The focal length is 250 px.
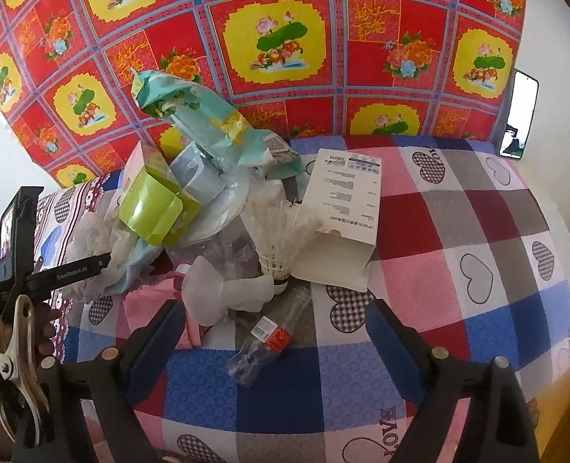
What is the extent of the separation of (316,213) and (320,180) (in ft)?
0.195

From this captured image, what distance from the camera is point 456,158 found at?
0.293 meters

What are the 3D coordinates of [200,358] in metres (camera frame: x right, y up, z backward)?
(-0.080, -0.120, -0.203)

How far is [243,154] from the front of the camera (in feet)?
0.705

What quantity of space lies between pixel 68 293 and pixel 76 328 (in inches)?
3.18

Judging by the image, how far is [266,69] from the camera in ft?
0.840

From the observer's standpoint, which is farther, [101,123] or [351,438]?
[101,123]

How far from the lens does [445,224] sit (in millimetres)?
243

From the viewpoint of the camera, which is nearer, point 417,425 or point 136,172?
point 417,425

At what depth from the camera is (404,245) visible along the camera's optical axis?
240 mm

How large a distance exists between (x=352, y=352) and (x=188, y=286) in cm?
15.0

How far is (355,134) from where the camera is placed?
0.344 metres

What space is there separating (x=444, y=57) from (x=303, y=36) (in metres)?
0.189

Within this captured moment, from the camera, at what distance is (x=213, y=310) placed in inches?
7.43

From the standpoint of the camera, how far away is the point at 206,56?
0.232 meters

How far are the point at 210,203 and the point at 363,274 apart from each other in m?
0.163

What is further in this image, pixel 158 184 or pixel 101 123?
pixel 101 123

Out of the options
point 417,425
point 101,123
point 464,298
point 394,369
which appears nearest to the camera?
point 417,425

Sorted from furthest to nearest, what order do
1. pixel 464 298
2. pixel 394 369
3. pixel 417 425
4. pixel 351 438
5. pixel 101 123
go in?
1. pixel 101 123
2. pixel 464 298
3. pixel 351 438
4. pixel 394 369
5. pixel 417 425

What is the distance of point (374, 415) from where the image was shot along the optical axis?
159 mm

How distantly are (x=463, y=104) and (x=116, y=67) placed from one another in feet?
1.624

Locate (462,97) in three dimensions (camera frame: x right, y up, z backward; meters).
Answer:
(0.268, 0.201, -0.259)

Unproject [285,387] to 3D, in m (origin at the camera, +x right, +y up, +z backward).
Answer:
(0.001, -0.134, -0.182)
